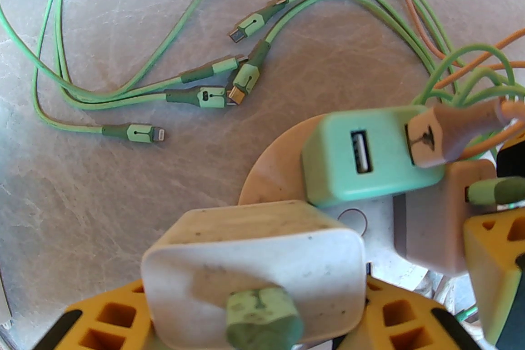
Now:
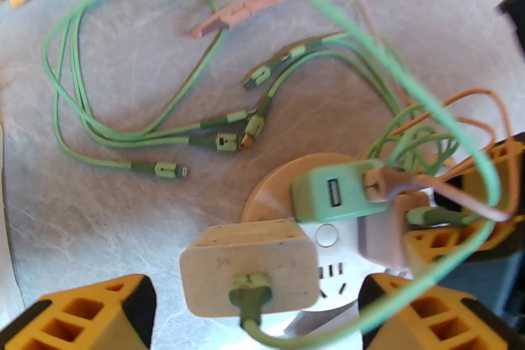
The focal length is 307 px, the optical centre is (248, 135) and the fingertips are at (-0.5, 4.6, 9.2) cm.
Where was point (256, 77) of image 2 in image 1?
[246, 26]
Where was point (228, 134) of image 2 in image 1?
[214, 87]
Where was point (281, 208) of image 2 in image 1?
[287, 185]
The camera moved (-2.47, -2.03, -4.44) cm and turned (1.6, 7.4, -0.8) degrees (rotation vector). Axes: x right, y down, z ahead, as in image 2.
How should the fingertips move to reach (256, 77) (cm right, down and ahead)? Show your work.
Match in image 1: (246, 26)
Lens distortion: too large to triangulate
Depth by eye ≈ 20.8 cm
Right of the camera = (x - centre x) · depth / focal length = (256 - 248) · 20.8 / 307 = 0.5 cm
Down from the camera = (y - centre y) · depth / focal length = (77 - 135) · 20.8 / 307 = -3.9 cm
Offset = (right, down, depth) - fingertips = (0.5, -3.9, 20.8) - (-0.5, 4.6, 9.2) = (1.0, -8.5, 11.6) cm
Would closing now pinch that exact spot? no
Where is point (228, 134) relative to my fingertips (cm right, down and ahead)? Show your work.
Match in image 1: (214, 87)
Lens distortion: small
Without the rotation = (214, 87) rotated by (-1.6, -7.4, 0.8) degrees = (174, 94)
Parallax in x = 174 - 228 = -54 px
Pixels from centre = 174 - 248 = -74 px
Depth = (focal length · move right - pixels from centre · move ahead) / parallax = (307 · (-2.47) - (-74) · (-4.44)) / (-54) = (-758.29 - 328.56) / (-54) = -1086.85 / (-54) = 20.1 cm
Right of the camera = (x - centre x) · depth / focal length = (228 - 248) · 20.1 / 307 = -1.3 cm
Down from the camera = (y - centre y) · depth / focal length = (134 - 135) · 20.1 / 307 = -0.1 cm
Offset = (right, down, depth) - fingertips = (-1.3, -0.1, 20.1) - (-0.5, 4.6, 9.2) = (-0.8, -4.7, 10.9) cm
Would closing now pinch that exact spot? no
